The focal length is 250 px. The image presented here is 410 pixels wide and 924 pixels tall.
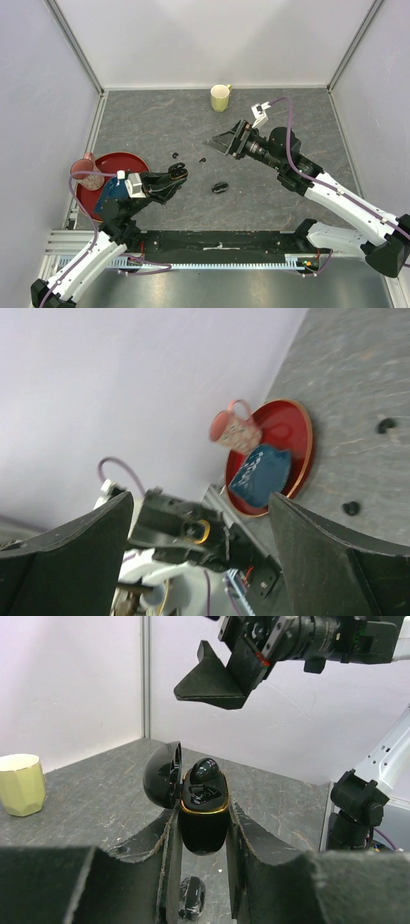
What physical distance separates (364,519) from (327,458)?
0.135 metres

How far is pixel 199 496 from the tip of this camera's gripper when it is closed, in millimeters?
718

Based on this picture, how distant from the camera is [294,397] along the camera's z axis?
61.8 cm

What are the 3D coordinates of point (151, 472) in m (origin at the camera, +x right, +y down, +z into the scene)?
(-0.161, 0.029, 0.772)

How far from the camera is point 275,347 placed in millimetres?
765

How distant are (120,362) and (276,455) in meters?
0.457

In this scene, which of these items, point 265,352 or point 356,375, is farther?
point 265,352

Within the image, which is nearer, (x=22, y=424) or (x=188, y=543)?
(x=188, y=543)

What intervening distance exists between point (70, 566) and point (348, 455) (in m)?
0.477

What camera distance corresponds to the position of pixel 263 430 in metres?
0.683

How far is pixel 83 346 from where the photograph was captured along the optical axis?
603mm

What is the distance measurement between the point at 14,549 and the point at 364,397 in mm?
533

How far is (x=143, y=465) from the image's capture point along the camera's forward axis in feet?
2.481

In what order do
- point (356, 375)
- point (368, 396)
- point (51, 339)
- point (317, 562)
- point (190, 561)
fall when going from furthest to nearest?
1. point (51, 339)
2. point (356, 375)
3. point (368, 396)
4. point (190, 561)
5. point (317, 562)

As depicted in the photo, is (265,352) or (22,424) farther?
(265,352)

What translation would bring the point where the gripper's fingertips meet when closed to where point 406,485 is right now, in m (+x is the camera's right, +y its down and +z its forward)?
(0.291, 0.012, 0.203)

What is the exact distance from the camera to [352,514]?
0.401 m

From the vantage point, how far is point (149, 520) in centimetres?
32.2

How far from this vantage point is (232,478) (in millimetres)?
678

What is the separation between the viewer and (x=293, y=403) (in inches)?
22.64

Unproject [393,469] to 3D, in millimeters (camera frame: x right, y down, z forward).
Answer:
(286, 10, 374)

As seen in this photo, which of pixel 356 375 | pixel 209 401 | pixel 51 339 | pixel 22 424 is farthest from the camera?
pixel 209 401

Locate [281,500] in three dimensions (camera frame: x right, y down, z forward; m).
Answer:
(0.039, 0.019, 0.126)

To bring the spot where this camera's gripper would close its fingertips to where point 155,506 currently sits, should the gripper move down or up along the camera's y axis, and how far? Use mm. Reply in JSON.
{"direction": "down", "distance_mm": 37}

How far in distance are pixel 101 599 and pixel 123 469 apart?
26.40 inches

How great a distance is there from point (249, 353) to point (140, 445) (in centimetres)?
42.3

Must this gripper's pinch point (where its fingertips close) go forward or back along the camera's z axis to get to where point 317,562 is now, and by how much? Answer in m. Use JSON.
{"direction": "back", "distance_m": 0.064}
